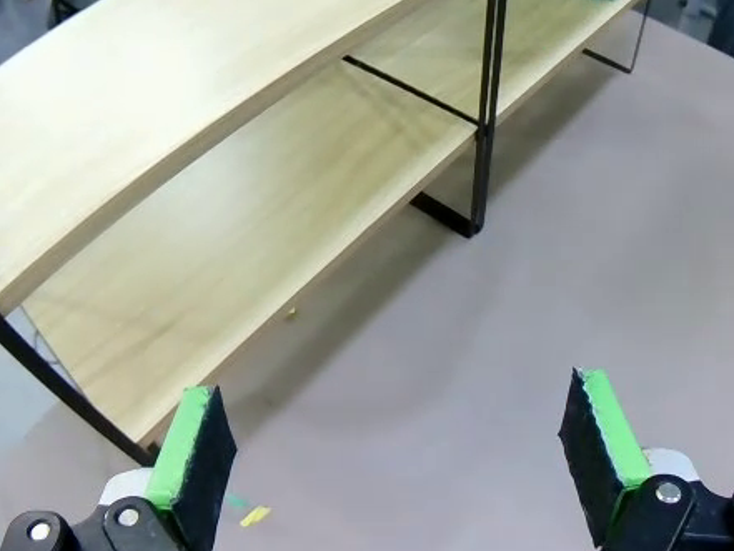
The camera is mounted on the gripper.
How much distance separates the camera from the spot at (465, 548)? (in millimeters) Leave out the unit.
479
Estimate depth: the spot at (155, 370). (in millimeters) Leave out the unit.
418
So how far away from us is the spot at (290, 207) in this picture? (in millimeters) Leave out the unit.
496
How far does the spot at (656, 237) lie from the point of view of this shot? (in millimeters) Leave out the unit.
643
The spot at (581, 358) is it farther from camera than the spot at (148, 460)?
Yes
